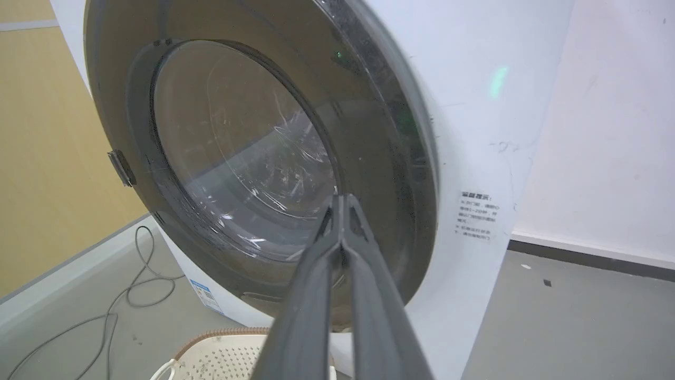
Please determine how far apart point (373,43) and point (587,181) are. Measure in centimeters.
76.0
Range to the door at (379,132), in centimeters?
18.5
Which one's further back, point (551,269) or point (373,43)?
point (551,269)
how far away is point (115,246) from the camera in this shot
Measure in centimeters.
95.9
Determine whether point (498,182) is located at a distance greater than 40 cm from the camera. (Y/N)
N
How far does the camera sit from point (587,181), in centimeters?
61.7
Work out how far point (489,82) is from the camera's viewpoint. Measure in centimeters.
17.3
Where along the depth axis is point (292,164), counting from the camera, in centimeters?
34.1
